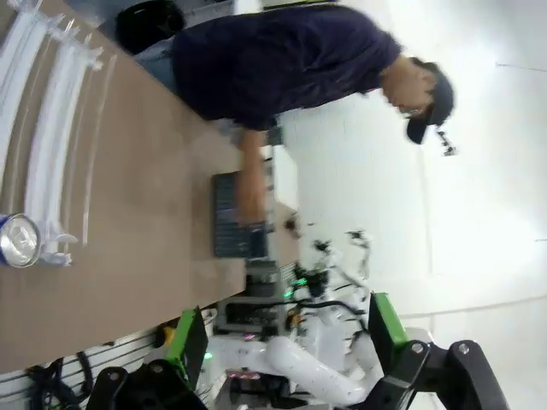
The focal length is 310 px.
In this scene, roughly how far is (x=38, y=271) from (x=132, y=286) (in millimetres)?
241

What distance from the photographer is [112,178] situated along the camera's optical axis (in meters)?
0.539

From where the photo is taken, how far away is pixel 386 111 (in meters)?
4.704

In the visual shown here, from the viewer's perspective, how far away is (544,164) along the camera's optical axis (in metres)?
3.695

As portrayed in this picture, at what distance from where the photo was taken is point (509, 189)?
392.8 cm

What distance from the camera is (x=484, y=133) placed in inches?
162.47

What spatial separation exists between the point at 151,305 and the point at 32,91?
508 mm

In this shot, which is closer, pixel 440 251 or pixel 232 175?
pixel 232 175

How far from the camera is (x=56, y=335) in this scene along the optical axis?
37.5cm

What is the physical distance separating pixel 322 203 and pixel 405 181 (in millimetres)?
1355

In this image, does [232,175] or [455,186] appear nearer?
[232,175]

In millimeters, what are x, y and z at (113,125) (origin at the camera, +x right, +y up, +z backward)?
(-333, 192, -536)

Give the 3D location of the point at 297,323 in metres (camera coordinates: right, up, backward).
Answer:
(0.177, -1.051, -3.054)

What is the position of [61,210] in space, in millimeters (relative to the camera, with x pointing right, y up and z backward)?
(-352, 17, -413)

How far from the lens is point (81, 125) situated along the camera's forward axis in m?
0.450

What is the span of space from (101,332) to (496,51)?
240.40 inches

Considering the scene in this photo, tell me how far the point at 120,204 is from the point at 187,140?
0.347 m

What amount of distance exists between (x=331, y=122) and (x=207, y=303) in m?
4.558

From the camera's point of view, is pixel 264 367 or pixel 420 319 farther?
pixel 420 319

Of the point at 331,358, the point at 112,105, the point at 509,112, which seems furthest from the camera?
the point at 509,112

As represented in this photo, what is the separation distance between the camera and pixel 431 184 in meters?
4.362

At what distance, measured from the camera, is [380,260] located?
4.465 meters

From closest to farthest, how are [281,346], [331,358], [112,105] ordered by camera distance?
[112,105]
[281,346]
[331,358]
